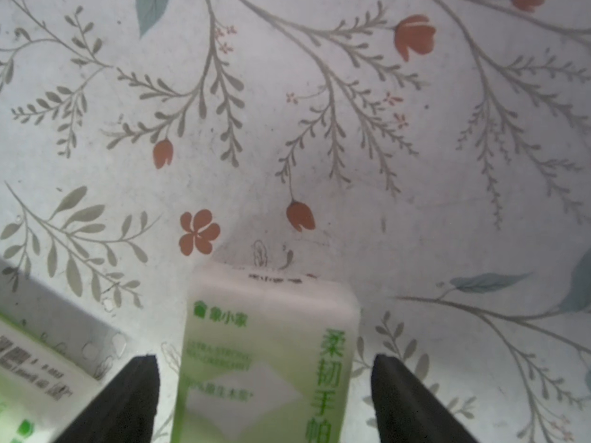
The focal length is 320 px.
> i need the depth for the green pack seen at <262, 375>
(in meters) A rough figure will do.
0.09 meters
